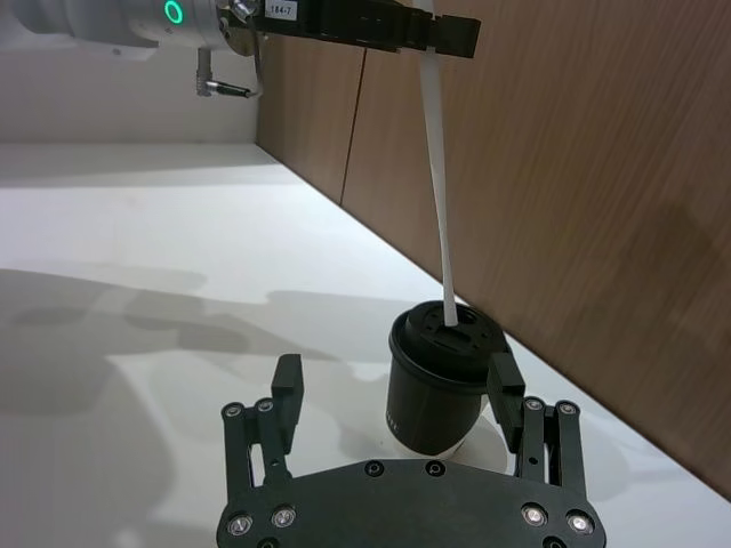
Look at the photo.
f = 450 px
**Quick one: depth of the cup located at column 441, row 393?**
29.5cm

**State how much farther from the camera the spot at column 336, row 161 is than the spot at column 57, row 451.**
44.6cm

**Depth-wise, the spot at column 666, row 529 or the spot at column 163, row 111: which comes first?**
the spot at column 666, row 529

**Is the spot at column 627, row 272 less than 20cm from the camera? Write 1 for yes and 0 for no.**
0

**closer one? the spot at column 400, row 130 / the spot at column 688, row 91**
the spot at column 688, row 91

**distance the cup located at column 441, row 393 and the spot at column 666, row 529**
20.9cm

